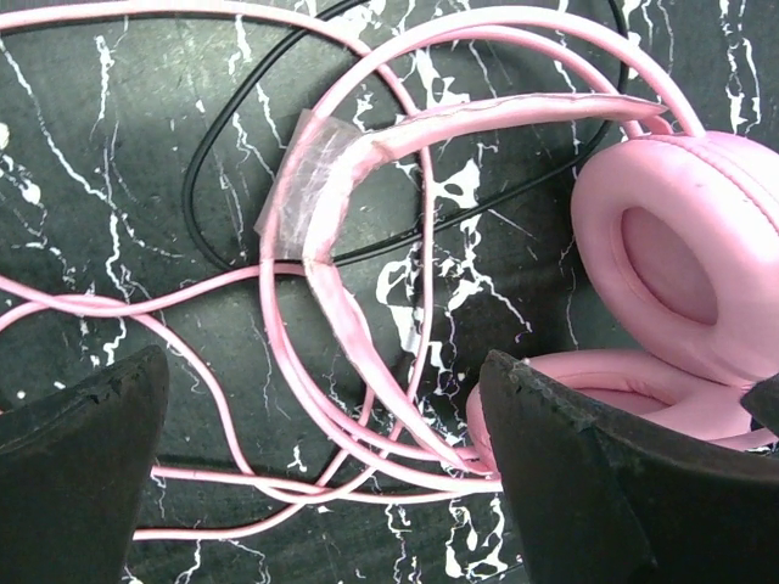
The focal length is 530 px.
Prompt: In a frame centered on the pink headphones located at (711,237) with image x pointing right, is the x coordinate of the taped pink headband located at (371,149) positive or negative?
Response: negative

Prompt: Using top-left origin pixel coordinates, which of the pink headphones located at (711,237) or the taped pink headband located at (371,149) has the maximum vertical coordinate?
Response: the pink headphones

